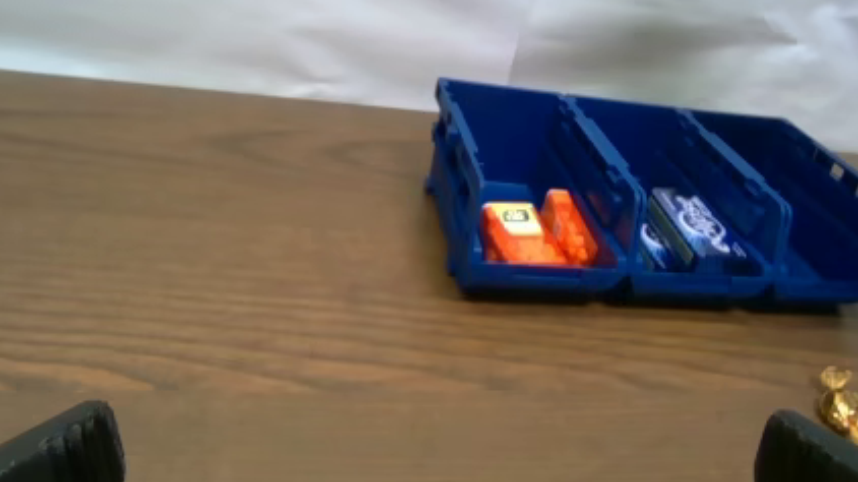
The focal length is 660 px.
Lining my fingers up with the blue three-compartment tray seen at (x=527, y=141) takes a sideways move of 0.052 metres right.
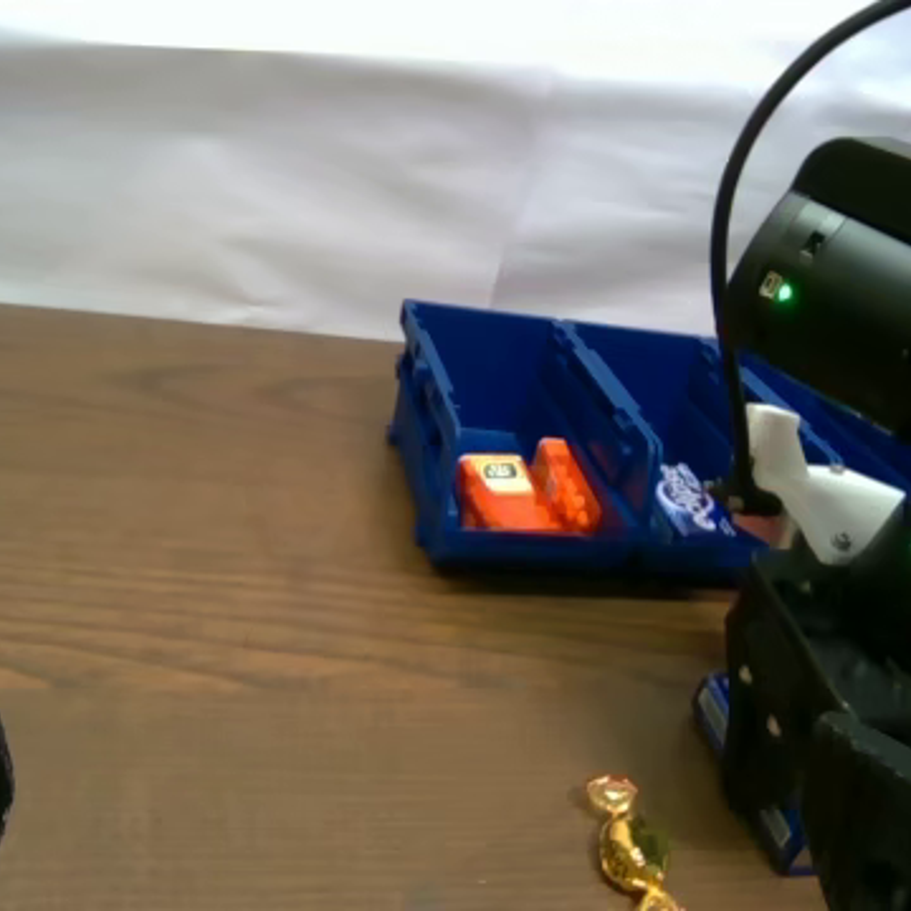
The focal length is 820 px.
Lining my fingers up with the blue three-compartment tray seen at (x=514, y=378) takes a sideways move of 0.052 metres right.
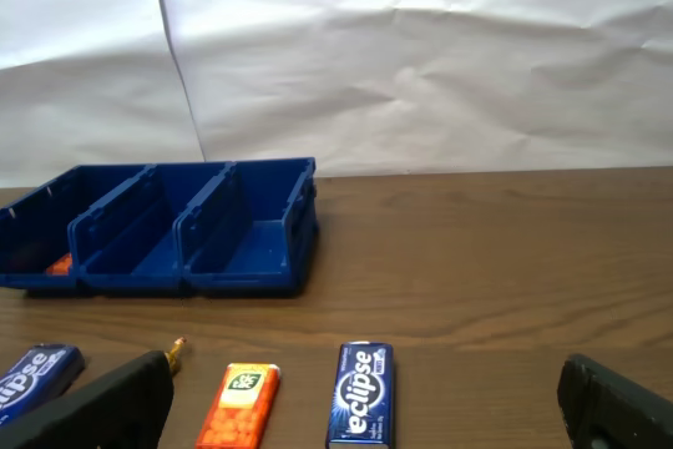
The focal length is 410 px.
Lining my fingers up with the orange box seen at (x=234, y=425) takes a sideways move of 0.086 metres left.
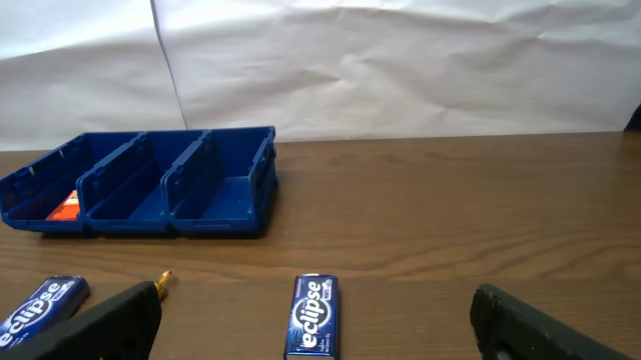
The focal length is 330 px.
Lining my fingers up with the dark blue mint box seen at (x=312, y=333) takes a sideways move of 0.006 metres left.
